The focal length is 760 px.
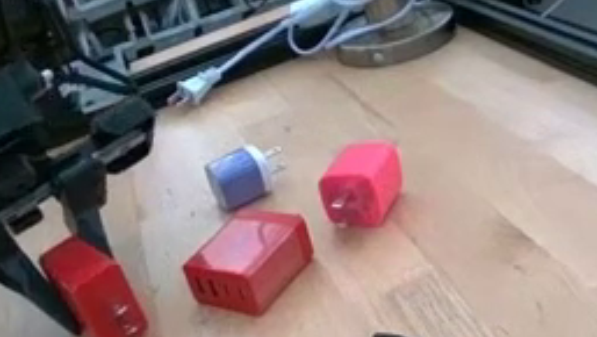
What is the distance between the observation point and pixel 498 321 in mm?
343

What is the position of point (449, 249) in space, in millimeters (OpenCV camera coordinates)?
(73, 42, 399)

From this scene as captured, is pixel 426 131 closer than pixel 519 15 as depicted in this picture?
Yes

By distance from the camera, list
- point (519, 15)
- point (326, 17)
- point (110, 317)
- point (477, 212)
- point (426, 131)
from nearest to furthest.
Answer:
point (110, 317) < point (477, 212) < point (426, 131) < point (519, 15) < point (326, 17)

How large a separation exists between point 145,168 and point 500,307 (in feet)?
1.058

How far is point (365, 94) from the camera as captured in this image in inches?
23.87

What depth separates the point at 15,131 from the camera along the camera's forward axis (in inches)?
14.58

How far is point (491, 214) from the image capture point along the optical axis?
1.372 feet

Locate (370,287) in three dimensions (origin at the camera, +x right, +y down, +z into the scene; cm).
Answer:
(3.4, 6.0, 38.6)

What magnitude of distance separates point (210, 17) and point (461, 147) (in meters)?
1.925

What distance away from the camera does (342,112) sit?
23.11 inches

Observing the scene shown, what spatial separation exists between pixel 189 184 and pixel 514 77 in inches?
9.26

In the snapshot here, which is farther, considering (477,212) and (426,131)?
(426,131)

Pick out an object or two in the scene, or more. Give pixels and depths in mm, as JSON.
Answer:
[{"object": "block", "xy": [94, 291], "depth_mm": 355}]

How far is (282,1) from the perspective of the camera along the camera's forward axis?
237.4 cm

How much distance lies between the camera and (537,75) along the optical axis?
55.6cm

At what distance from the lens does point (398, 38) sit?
0.650m

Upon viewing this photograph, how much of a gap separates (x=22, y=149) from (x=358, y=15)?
1.192 ft
